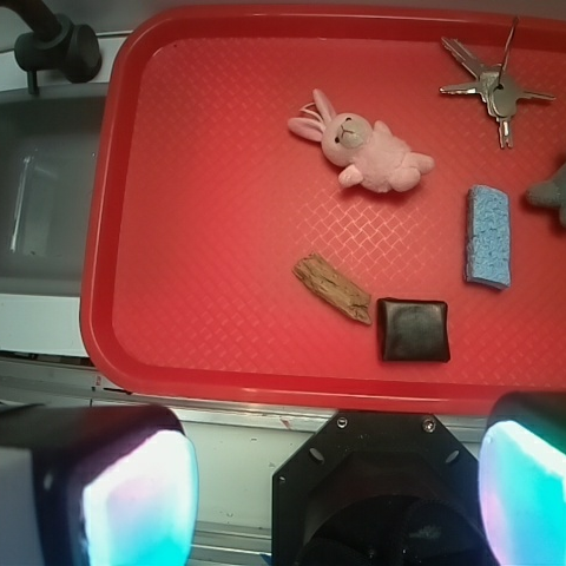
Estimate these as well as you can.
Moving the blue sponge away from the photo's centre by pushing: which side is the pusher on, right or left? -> left
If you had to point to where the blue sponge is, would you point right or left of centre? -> right
